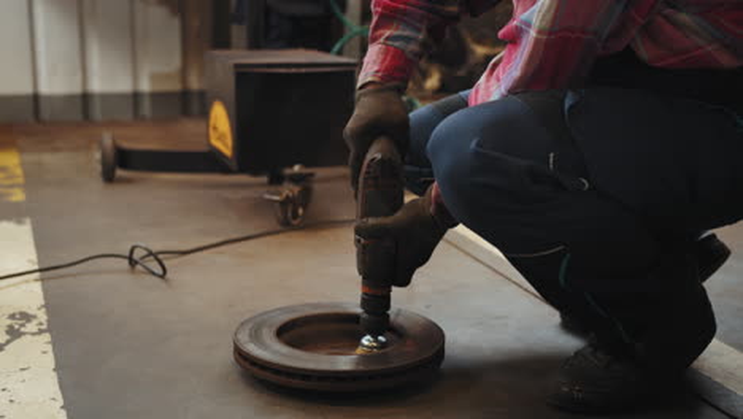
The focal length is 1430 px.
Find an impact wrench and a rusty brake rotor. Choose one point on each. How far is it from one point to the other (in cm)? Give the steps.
Impact wrench: at (377, 251), depth ≈ 202.4 cm
Rusty brake rotor: at (335, 349), depth ≈ 217.0 cm
Difference across the image ≈ 16.6 cm
Depth difference = 217.0 - 202.4 = 14.6 cm
Total distance = √(difference across the image² + depth difference²) = √(16.6² + 14.6²) = 22.1 cm
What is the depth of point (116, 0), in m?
4.398
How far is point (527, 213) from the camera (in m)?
1.909
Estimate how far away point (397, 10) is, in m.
2.140
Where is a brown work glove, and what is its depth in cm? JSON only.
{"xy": [377, 123], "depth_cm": 206.2}
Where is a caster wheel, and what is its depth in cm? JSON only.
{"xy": [108, 157], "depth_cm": 327.9}
